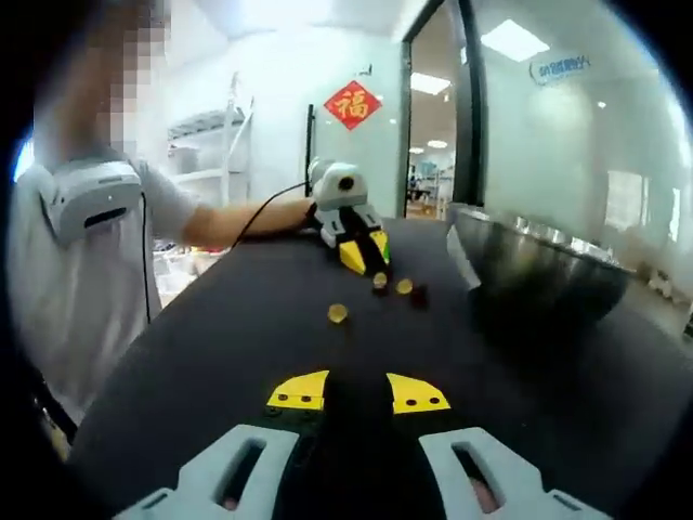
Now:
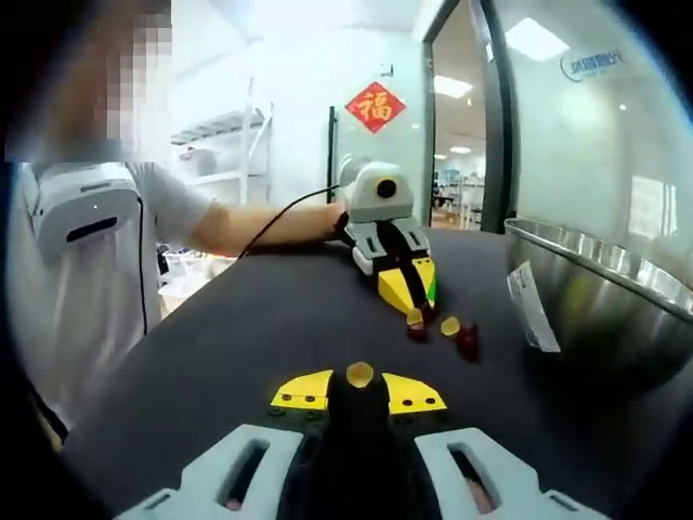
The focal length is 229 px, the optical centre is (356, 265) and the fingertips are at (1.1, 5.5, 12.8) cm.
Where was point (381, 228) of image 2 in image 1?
[343, 212]
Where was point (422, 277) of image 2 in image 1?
[379, 246]
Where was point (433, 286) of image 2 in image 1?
[387, 251]
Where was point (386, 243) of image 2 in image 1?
[346, 223]
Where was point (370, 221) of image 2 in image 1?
[335, 209]
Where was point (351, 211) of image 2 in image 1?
[319, 202]
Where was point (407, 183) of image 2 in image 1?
[363, 179]
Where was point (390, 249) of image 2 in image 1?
[350, 228]
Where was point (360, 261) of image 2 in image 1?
[326, 238]
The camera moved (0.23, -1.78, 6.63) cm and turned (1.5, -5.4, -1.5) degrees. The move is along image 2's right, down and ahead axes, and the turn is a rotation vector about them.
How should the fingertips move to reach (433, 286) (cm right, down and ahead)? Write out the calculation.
Same point in image 1: (387, 251)
Lens distortion: too large to triangulate
Depth by eye ≈ 20.5 cm
Right of the camera ≈ 7.2 cm
Down from the camera ≈ 1.9 cm
Offset = (right, down, depth) - fingertips = (7.2, 1.9, 20.5) - (1.1, 5.5, 12.8) = (6.1, -3.6, 7.7) cm
Between the fingers? no
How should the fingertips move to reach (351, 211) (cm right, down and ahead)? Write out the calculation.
Same point in image 1: (319, 202)
Lens distortion: small
With the camera's turn undone = (319, 202) rotated by (-1.5, 5.4, 1.5) degrees = (343, 208)
Parallax in x = 343 - 351 = -8 px, too small to triangulate
Depth by eye ≈ 26.4 cm
Right of the camera ≈ -0.6 cm
Down from the camera ≈ -6.4 cm
Offset = (right, down, depth) - fingertips = (-0.6, -6.4, 26.4) - (1.1, 5.5, 12.8) = (-1.7, -11.9, 13.6) cm
Between the fingers? no
